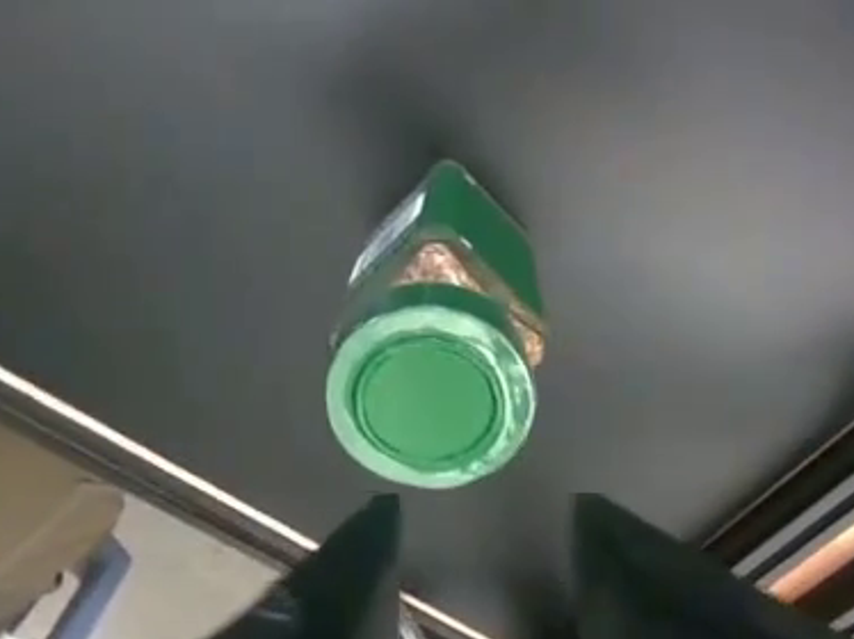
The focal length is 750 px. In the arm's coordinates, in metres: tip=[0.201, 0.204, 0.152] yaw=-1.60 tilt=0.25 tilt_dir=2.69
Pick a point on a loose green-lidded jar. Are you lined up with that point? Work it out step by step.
Loose green-lidded jar: pixel (432, 400)
Spot straight below the gripper: (511, 366)
Error right in the image ≈ -0.016 m
Error up in the image ≈ -0.007 m
Image right, in the arm's axes = (cos(yaw), sin(yaw)) = (cos(-1.60), sin(-1.60)) = (-0.029, -1.000)
Image up, in the arm's axes = (-sin(yaw), cos(yaw)) = (1.000, -0.029)
Move = error right * image right + error up * image up = -0.016 * (-0.029, -1.000) + (-0.007) * (1.000, -0.029) = (-0.007, 0.016) m
New position = tip + move = (0.201, 0.204) + (-0.007, 0.016) = (0.194, 0.220) m
Length of the move = sqrt((-0.007)^2 + 0.016^2) = 0.017 m
Lined up (within 0.02 m)? 0.017 < 0.02, so yes
